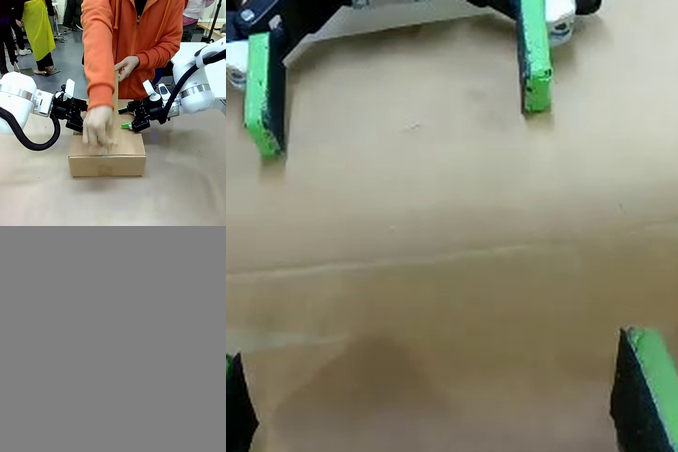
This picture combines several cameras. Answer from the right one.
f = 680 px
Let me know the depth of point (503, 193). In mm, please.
207 mm.
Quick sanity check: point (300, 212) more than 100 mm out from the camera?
Yes.
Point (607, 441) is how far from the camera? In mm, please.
144 mm.
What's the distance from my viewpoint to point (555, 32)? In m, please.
0.230 m.
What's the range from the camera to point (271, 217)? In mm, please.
212 mm.
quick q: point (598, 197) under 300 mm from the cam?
Yes.
